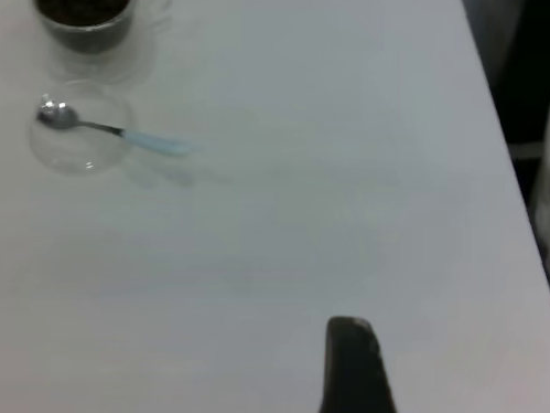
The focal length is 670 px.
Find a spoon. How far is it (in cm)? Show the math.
Location: (55, 114)
Edges: (37, 108), (179, 156)
Size in the image = √((179 - 37)² + (156 - 108)²) = 150 px
Physical size ≈ 12.6 cm
Depth = focal length · physical size / size in the image = 670 · 12.6 / 150 = 56.3 cm
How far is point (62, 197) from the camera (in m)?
0.518
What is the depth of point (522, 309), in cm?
49.0
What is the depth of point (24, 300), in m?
0.474
